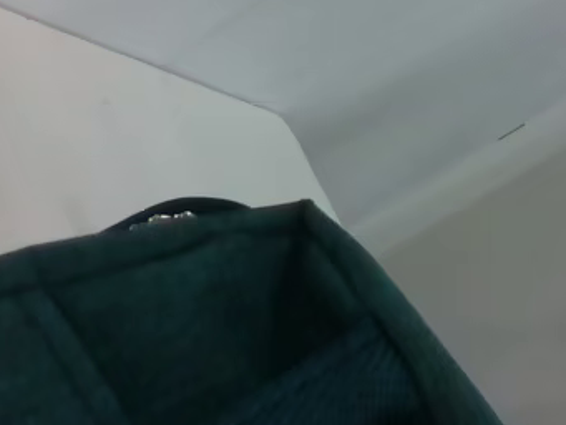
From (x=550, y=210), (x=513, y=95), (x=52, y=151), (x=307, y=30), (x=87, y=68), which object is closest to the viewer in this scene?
(x=52, y=151)

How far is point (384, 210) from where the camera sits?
1.397 meters

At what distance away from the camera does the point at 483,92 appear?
3.585 ft

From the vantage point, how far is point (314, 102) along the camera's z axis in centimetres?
91.2

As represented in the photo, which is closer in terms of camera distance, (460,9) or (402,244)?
(460,9)

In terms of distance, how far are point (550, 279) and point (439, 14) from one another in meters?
0.820

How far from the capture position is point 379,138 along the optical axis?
1.090 meters

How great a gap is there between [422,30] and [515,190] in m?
0.757

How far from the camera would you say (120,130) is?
24.11 inches

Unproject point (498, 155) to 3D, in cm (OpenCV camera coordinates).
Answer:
(29.9, -7.9, 138.5)

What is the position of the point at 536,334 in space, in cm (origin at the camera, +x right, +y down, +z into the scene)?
(39.8, 19.2, 157.1)

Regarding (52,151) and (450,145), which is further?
(450,145)

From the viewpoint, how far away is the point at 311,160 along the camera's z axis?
105.9 centimetres

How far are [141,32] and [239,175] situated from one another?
0.144 metres

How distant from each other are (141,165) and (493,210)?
1050mm

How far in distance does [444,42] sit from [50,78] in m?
0.438

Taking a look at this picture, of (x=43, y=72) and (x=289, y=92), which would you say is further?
(x=289, y=92)

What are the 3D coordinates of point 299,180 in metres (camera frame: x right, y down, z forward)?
(0.014, -0.028, 0.873)

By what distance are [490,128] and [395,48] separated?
1.334 feet

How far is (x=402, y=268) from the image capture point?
1633 mm

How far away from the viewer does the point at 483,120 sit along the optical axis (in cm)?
119.5

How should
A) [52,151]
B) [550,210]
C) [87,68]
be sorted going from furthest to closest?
1. [550,210]
2. [87,68]
3. [52,151]

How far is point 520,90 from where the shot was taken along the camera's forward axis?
1.144 meters
